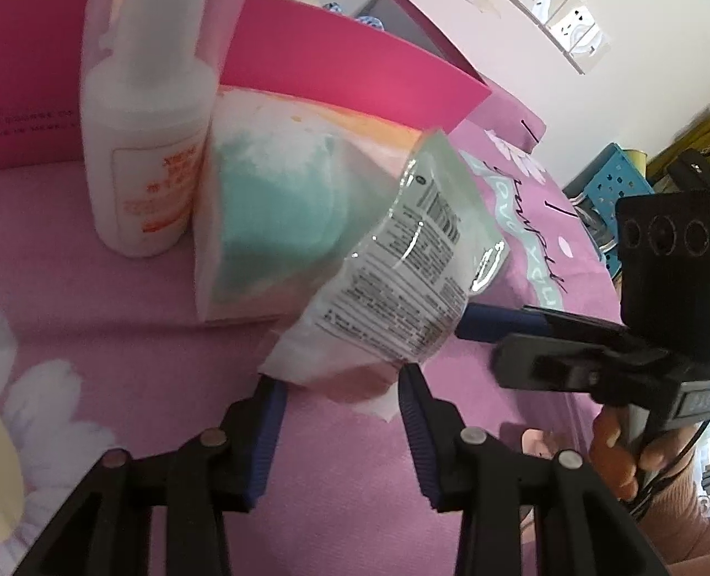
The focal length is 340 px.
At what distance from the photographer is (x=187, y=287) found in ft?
0.40

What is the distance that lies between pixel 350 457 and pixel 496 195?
26.2 cm

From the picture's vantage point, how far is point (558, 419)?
0.666ft

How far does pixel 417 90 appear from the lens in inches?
5.98

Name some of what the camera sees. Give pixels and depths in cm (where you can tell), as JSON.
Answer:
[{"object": "soft clear packet", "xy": [399, 279]}, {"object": "pastel box", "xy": [267, 207], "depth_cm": 9.0}, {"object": "blue crate", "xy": [614, 174], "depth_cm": 63.6}, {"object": "white pump bottle", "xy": [145, 125], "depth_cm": 7.1}, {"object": "pink box", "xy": [344, 81], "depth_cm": 13.3}, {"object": "pink cloth", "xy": [79, 284], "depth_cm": 9.7}]

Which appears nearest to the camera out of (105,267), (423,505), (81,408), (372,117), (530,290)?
(81,408)

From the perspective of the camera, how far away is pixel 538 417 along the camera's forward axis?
193mm

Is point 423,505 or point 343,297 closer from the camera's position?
point 343,297

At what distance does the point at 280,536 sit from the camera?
0.10 meters

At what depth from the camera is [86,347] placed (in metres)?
0.09

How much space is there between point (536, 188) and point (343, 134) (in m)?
0.37

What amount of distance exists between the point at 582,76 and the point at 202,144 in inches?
25.02

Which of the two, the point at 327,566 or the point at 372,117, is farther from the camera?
the point at 372,117

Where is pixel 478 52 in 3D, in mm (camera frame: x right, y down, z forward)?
(169, -315, 353)

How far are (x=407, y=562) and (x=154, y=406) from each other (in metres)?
0.12

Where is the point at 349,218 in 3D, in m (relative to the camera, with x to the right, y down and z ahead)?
(-0.002, -0.022, 0.104)

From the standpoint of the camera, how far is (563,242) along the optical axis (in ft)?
1.17

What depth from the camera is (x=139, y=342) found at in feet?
0.34
